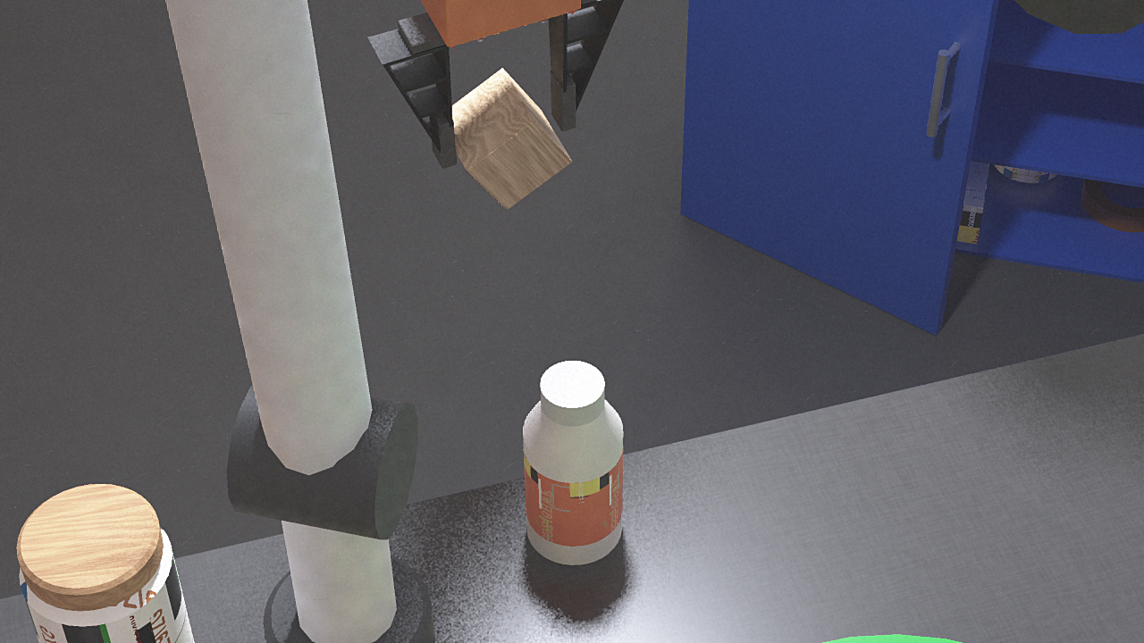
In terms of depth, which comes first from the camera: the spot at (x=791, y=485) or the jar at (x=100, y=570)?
the jar at (x=100, y=570)
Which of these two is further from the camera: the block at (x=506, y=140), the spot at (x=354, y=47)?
the spot at (x=354, y=47)
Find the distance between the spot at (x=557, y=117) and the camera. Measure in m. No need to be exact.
1.1 meters
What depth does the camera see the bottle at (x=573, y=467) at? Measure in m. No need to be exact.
0.9 meters
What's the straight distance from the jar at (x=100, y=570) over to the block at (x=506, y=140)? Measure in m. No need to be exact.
0.3 meters
